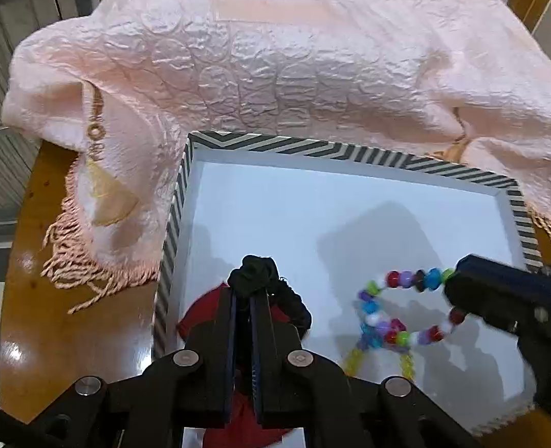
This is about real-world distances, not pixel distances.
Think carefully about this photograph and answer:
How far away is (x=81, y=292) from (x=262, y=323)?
168 mm

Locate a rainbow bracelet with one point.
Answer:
[408, 366]

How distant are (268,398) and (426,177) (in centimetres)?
25.6

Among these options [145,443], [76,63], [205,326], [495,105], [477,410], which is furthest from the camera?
[495,105]

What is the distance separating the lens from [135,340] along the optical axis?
18.7 centimetres

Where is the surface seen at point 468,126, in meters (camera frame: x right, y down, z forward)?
(0.217, -0.105, 0.289)

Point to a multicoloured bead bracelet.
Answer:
(403, 301)

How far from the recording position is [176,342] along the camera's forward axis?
18.5cm

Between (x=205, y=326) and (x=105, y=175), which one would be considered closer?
(x=205, y=326)

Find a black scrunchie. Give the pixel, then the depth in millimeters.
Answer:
(270, 276), 116 millimeters

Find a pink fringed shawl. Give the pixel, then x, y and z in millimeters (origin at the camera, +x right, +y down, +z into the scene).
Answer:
(295, 41), at (16, -119, 181)

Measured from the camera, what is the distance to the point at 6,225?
83.5 centimetres

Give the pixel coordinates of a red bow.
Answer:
(203, 317)

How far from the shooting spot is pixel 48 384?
0.157 m

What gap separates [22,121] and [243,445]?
26.0 centimetres

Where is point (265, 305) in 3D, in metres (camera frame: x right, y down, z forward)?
(-0.003, 0.028, 0.106)

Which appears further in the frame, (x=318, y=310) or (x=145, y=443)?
(x=318, y=310)

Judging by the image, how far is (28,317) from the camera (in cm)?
17.5

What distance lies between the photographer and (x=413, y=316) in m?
0.220

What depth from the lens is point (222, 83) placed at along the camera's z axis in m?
0.197

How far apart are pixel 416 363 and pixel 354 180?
157mm

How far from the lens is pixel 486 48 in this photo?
24.8cm
